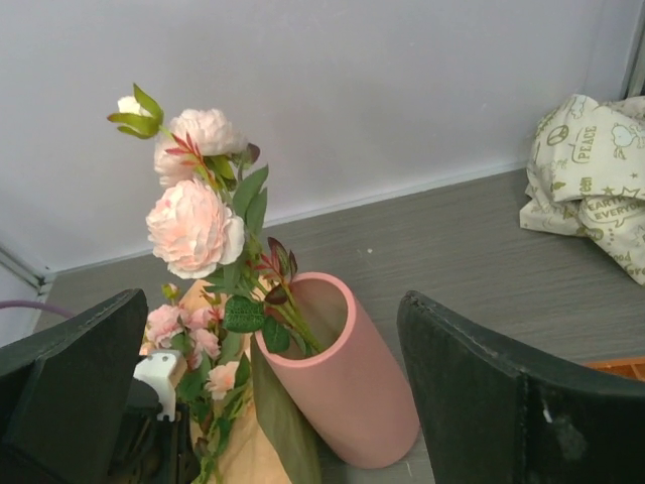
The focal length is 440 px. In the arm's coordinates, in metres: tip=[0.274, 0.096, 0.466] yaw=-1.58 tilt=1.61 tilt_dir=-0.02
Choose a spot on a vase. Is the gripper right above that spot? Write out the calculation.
Vase: pixel (360, 394)
Where the gripper would land: below the image
Offset right in the image ~ -0.018 m
Offset up in the image ~ 0.071 m
Image right, in the arm's axes = (cos(yaw), sin(yaw)) = (cos(-1.58), sin(-1.58)) = (-0.009, -1.000)
Image up, in the arm's axes = (-sin(yaw), cos(yaw)) = (1.000, -0.009)
Move = offset right * image right + offset up * image up = -0.018 * (-0.009, -1.000) + 0.071 * (1.000, -0.009) = (0.071, 0.017) m
Target = tip + move = (0.274, 0.096) + (0.071, 0.017) = (0.345, 0.113) m
Distance to move = sqrt(0.071**2 + 0.017**2) = 0.073 m
Lined up (within 0.02 m)? 0.073 >= 0.02, so no
